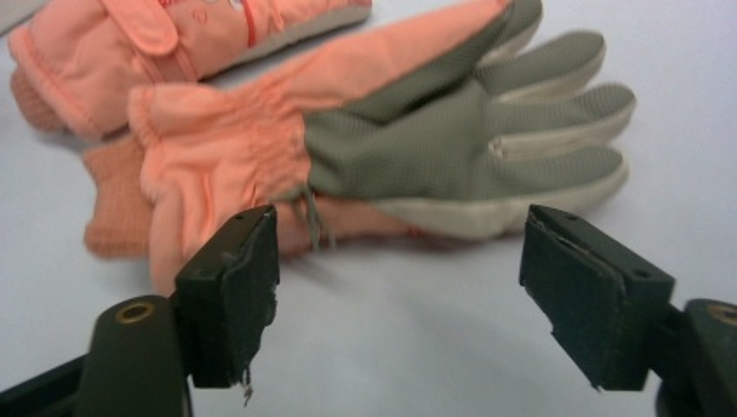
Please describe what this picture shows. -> The picture shows padded salmon-pink gloves, one with a grey palm facing up, lying on a pale surface, with the black jaws of a gripper visible in the foreground.
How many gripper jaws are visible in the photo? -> Two gripper jaws.
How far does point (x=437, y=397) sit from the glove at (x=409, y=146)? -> 3.5 inches
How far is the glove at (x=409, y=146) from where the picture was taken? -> 5.3 inches
